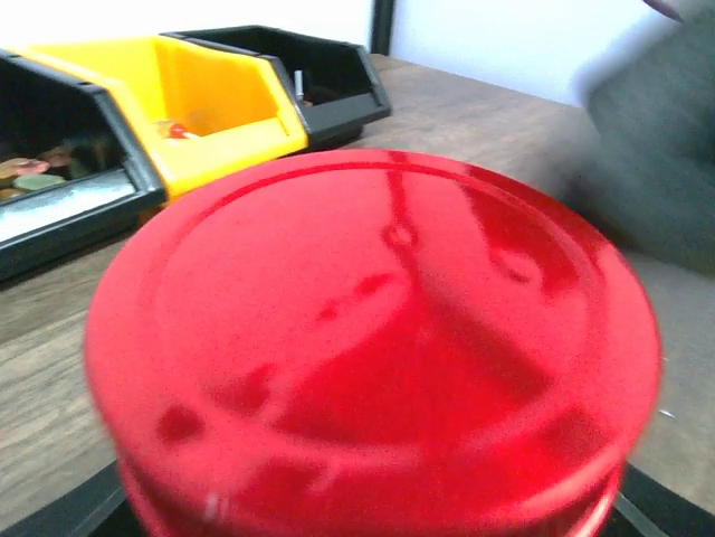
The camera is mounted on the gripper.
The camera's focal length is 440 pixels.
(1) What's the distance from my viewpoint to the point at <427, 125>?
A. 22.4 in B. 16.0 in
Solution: B
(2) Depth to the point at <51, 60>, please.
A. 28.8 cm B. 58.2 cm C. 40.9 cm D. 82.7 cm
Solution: A
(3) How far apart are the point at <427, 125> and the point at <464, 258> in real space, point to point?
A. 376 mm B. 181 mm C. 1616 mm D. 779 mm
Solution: A
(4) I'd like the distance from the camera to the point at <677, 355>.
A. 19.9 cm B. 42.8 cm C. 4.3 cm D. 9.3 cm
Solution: A
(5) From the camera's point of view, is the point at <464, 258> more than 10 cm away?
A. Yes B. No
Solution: B
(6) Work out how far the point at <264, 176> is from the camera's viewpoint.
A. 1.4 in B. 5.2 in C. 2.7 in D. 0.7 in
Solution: C
